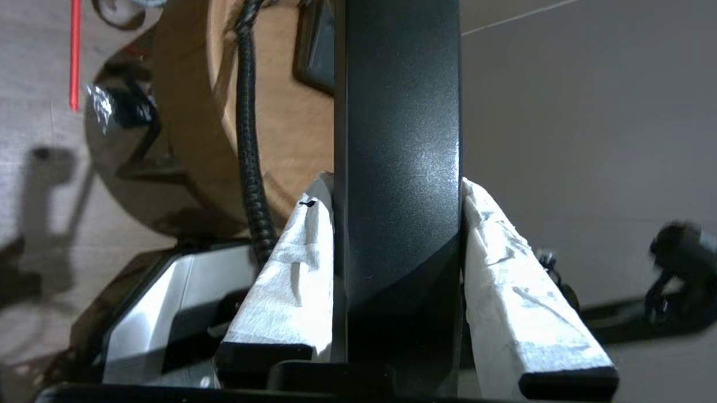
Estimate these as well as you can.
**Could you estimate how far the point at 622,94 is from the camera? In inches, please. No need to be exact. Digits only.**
32

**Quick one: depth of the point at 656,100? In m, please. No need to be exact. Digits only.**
0.76

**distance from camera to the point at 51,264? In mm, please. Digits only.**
731

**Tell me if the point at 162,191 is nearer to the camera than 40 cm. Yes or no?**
No.

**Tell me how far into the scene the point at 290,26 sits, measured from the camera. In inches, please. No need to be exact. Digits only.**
16

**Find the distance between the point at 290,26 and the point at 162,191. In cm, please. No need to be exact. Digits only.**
62

